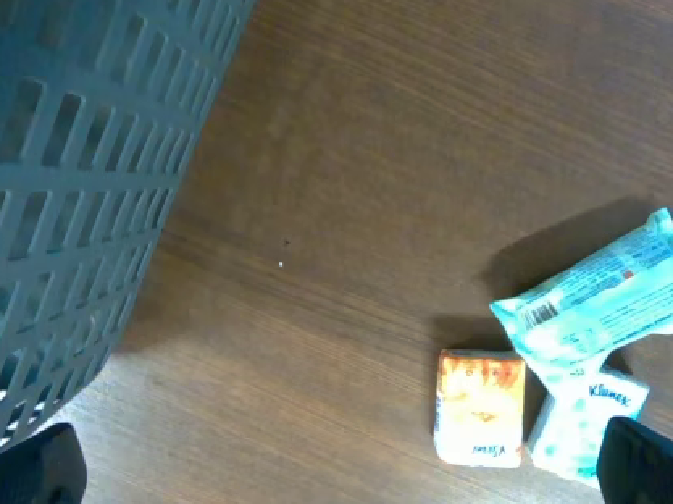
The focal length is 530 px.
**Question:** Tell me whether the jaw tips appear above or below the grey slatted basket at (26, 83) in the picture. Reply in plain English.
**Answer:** The jaw tips appear below the grey slatted basket at (26, 83) in the picture.

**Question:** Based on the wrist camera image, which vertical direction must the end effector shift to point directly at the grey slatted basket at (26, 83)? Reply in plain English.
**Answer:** To face the grey slatted basket head-on, the arm should shift in its camera frame up.

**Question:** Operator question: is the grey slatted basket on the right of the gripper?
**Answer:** No

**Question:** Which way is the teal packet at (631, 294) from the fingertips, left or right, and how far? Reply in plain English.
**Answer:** The side-to-side move that centers the gripper on the teal packet at (631, 294) is 0.174 m to the right.

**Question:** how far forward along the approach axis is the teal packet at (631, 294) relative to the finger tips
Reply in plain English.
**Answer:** Looking down the gripper's axis, the fingertips are behind the teal packet at (631, 294) by 0.206 m.

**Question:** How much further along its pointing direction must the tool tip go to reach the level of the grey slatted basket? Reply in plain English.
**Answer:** The axial distance from the jaws to the grey slatted basket is 0.094 m.

